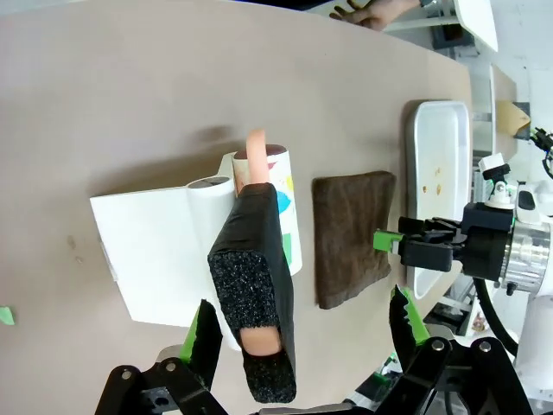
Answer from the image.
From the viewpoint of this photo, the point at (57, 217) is 18 cm away.
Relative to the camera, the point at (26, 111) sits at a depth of 14 cm.
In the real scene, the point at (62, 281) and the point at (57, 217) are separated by 5 cm, point to point.
